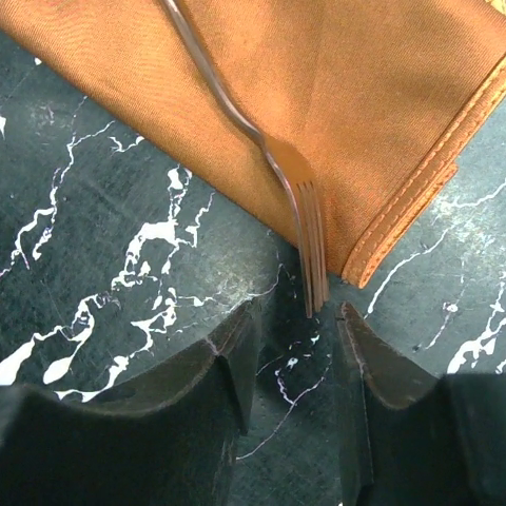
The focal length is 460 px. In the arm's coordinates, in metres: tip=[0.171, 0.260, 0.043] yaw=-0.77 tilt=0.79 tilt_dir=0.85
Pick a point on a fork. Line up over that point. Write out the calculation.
Fork: at (289, 166)
Going straight down, the gripper lands at: (299, 296)
Error right in the image: about -0.001 m
Error up in the image: about 0.047 m
Image right, in the arm's axes = (cos(yaw), sin(yaw)) = (cos(-0.77), sin(-0.77)) = (0.718, -0.696)
Image up, in the arm's axes = (-sin(yaw), cos(yaw)) = (0.696, 0.718)
Move = error right * image right + error up * image up = -0.001 * (0.718, -0.696) + 0.047 * (0.696, 0.718) = (0.032, 0.034) m
Target = tip + move = (0.171, 0.260) + (0.032, 0.034) = (0.203, 0.294) m
Distance to move = sqrt(0.032^2 + 0.034^2) = 0.047 m
Lined up before moving (within 0.02 m)? 0.047 >= 0.02, so no
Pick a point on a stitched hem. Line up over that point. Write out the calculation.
Stitched hem: at (435, 171)
Going straight down, the gripper lands at: (299, 296)
Error right in the image: about 0.046 m
Error up in the image: about 0.045 m
Image right, in the arm's axes = (cos(yaw), sin(yaw)) = (cos(-0.77), sin(-0.77)) = (0.718, -0.696)
Image up, in the arm's axes = (-sin(yaw), cos(yaw)) = (0.696, 0.718)
Move = error right * image right + error up * image up = 0.046 * (0.718, -0.696) + 0.045 * (0.696, 0.718) = (0.064, 0.000) m
Target = tip + move = (0.171, 0.260) + (0.064, 0.000) = (0.235, 0.260) m
Distance to move = sqrt(0.064^2 + 0.000^2) = 0.064 m
Lined up before moving (within 0.02 m)? 0.064 >= 0.02, so no
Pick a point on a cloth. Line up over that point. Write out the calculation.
Cloth: at (370, 79)
Going straight down, the gripper lands at: (299, 296)
Error right in the image: about 0.026 m
Error up in the image: about 0.075 m
Image right, in the arm's axes = (cos(yaw), sin(yaw)) = (cos(-0.77), sin(-0.77)) = (0.718, -0.696)
Image up, in the arm's axes = (-sin(yaw), cos(yaw)) = (0.696, 0.718)
Move = error right * image right + error up * image up = 0.026 * (0.718, -0.696) + 0.075 * (0.696, 0.718) = (0.071, 0.036) m
Target = tip + move = (0.171, 0.260) + (0.071, 0.036) = (0.242, 0.296) m
Distance to move = sqrt(0.071^2 + 0.036^2) = 0.080 m
Lined up before moving (within 0.02 m)? 0.080 >= 0.02, so no
